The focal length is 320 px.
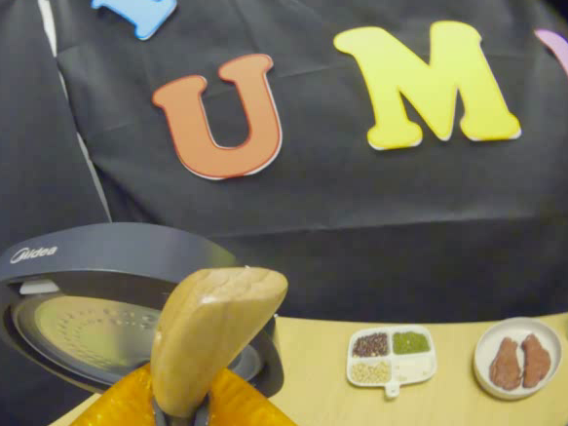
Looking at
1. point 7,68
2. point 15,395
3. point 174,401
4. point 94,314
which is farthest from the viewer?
point 15,395

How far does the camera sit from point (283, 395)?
44.9 centimetres

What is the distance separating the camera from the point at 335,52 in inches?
22.77

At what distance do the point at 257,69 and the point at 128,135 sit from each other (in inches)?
14.30

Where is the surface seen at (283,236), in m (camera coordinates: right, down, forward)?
(-0.002, 0.059, 0.709)

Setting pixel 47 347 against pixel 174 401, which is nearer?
pixel 174 401

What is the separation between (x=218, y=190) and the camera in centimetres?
71.2

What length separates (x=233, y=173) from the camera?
695 millimetres

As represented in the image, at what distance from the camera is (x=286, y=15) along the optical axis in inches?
22.20

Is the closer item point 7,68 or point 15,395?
point 7,68

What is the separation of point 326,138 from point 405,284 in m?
0.390

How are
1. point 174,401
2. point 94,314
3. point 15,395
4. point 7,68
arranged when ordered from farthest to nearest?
point 15,395 > point 7,68 > point 94,314 > point 174,401

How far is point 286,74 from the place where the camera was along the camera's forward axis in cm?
61.5

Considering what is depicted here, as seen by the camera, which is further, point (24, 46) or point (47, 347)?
point (24, 46)

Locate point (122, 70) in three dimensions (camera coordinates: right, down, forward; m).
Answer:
(-0.364, -0.422, 0.635)

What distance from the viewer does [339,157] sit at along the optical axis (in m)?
0.642

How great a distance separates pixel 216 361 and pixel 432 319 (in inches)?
28.65

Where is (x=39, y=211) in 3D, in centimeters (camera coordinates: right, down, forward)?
(-61.8, -1.9, 62.3)

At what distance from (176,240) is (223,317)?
0.224 ft

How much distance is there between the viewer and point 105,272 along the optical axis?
10.4 centimetres

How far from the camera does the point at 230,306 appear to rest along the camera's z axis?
80 mm

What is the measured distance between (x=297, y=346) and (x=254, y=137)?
49.8 cm

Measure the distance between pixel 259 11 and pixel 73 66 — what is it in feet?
1.678
